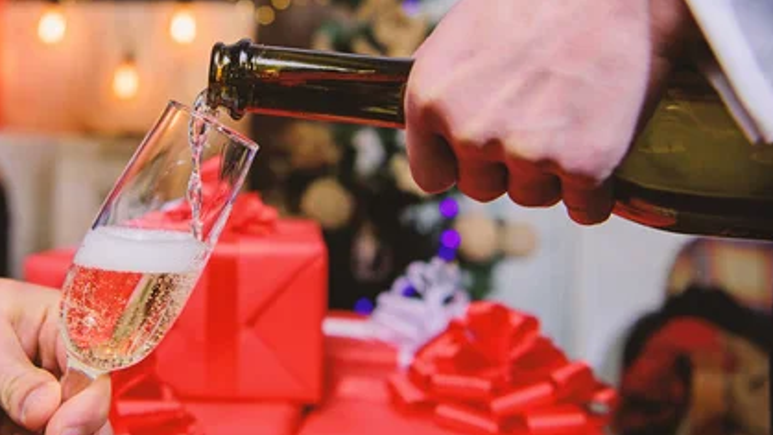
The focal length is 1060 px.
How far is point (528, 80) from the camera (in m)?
0.44
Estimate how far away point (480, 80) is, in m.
0.45
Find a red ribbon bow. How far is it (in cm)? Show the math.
Position in the image: (502, 378)
Edges: (392, 376), (615, 399)
Span in the image = √((615 − 392)² + (399 − 376)²) = 224 px
Actual span ≈ 17.4 cm
Depth = focal length × actual span / span in the image = 1060 × 17.4 / 224 = 82.3 cm
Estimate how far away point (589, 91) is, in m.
0.43
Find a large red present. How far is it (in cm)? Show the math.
Position in the image: (242, 312)
Edges: (24, 275), (323, 316)
Span in the image = √((323 − 24)² + (316 − 275)²) = 302 px
Actual span ≈ 24.0 cm
Depth = focal length × actual span / span in the image = 1060 × 24.0 / 302 = 84.2 cm
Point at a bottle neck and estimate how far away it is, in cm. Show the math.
Position in the image: (309, 83)
Edges: (209, 76), (403, 93)
Span in the image = √((403 − 209)² + (93 − 76)²) = 195 px
Actual span ≈ 10.5 cm
Depth = focal length × actual span / span in the image = 1060 × 10.5 / 195 = 57.1 cm
